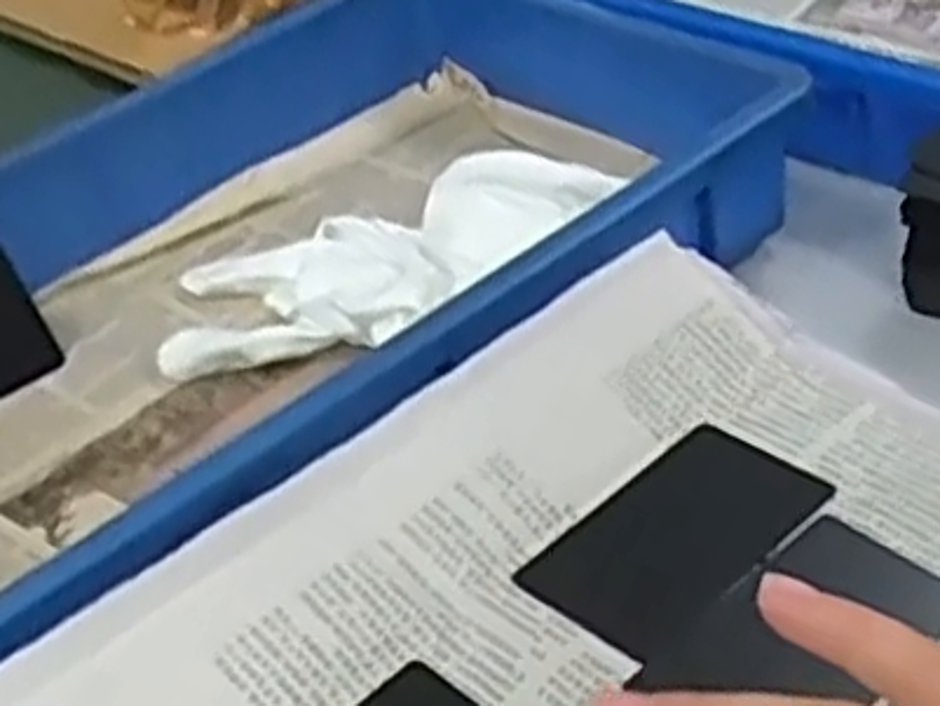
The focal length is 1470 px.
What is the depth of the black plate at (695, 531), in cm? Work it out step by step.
Opposite edges: (575, 624), (763, 450)
Actual span ≈ 7.5 cm
Apparent span = sqrt((763 - 575)^2 + (624 - 450)^2) = 256 px
Depth = focal length * actual span / apparent span = 1470 * 7.5 / 256 = 43.1 cm
